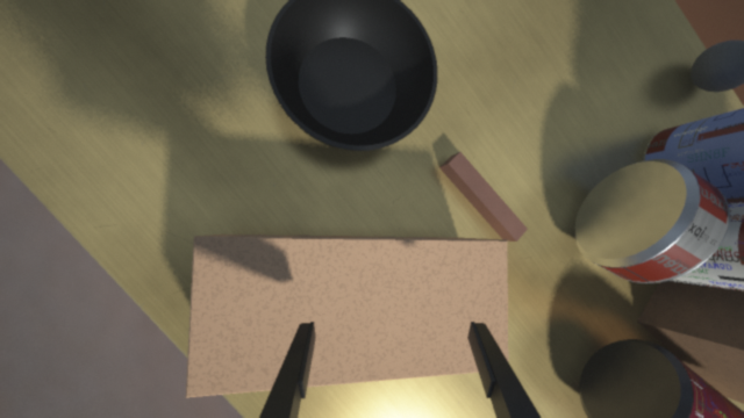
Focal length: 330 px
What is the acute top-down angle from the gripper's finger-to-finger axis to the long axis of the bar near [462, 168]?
46°
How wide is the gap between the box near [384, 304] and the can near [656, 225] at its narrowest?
8.9 cm
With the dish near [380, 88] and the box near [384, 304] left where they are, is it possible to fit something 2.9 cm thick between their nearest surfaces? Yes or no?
Yes
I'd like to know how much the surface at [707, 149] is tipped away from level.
90°
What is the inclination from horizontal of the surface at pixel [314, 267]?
0°
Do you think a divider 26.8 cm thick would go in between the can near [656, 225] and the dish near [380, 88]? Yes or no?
No
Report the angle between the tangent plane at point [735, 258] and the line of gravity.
0°
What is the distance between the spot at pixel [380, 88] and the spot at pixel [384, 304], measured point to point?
15.3 cm
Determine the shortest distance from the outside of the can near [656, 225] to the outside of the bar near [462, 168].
4.6 cm
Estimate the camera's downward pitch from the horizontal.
77°
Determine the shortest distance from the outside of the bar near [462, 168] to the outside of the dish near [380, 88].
3.9 cm
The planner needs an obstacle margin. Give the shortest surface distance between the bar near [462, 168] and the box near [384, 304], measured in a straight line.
2.6 cm
